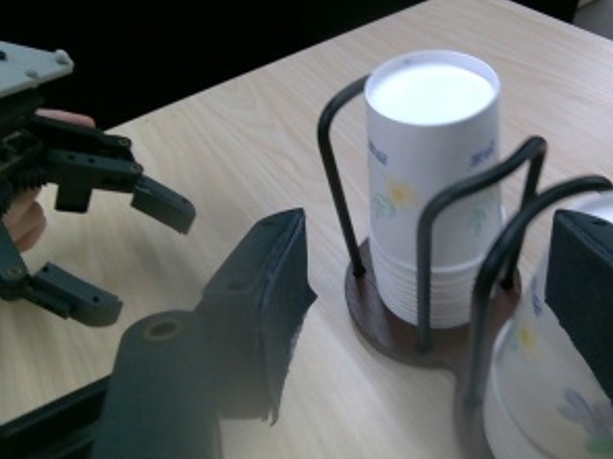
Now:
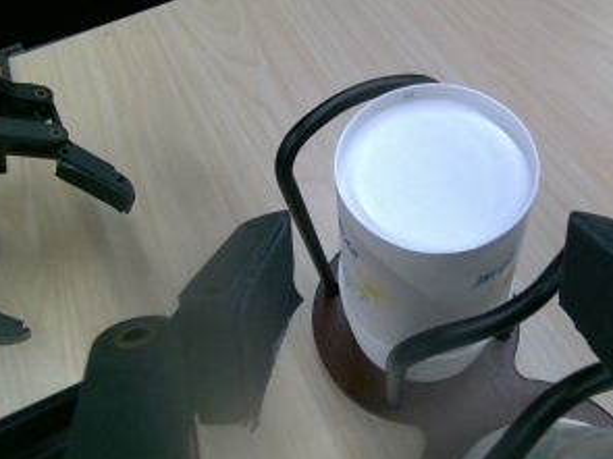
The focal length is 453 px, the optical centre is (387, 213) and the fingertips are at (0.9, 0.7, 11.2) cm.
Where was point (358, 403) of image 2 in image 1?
[392, 358]
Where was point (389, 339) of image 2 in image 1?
[413, 257]
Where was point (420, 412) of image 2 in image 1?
[448, 352]
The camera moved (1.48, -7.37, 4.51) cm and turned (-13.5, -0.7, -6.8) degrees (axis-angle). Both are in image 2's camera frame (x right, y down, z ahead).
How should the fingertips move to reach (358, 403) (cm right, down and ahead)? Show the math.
In image 1: (392, 358)
Lens distortion: small
Corrected for the turn = (392, 358) rotated by (13.5, 0.7, 6.8) degrees = (387, 247)
Shift in y = 247 - 403 = -156 px
Pixels from centre = 247 - 213 = 34 px
Depth = (focal length * move down - pixels from centre * move ahead) / shift = (453 * (-7.37) - 34 * 4.51) / (-156) = (-3338.61 - 153.34) / (-156) = -3491.95 / (-156) = 22.4 cm
Right of the camera = (x - centre x) * depth / focal length = (358 - 387) * 22.4 / 453 = -1.4 cm
Down from the camera = (y - centre y) * depth / focal length = (403 - 213) * 22.4 / 453 = 9.4 cm
Offset = (right, down, depth) - fingertips = (-1.4, 9.4, 22.4) - (0.9, 0.7, 11.2) = (-2.3, 8.7, 11.2) cm
Between the fingers? no
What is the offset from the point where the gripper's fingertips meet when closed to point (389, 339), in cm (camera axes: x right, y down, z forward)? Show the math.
In image 1: (413, 257)
Lens distortion: small
Corrected for the turn = (413, 257) rotated by (13.5, 0.7, 6.8) degrees = (420, 153)
Shift in y = 153 - 339 = -186 px
Pixels from centre = 153 - 213 = -60 px
Depth = (focal length * move down - pixels from centre * move ahead) / shift = (453 * (-7.37) - (-60) * 4.51) / (-186) = (-3338.61 - (-270.6)) / (-186) = -3068.01 / (-186) = 16.5 cm
Right of the camera = (x - centre x) * depth / focal length = (389 - 387) * 16.5 / 453 = 0.1 cm
Down from the camera = (y - centre y) * depth / focal length = (339 - 213) * 16.5 / 453 = 4.6 cm
Offset = (right, down, depth) - fingertips = (0.1, 4.6, 16.5) - (0.9, 0.7, 11.2) = (-0.8, 3.9, 5.3) cm
Between the fingers? no
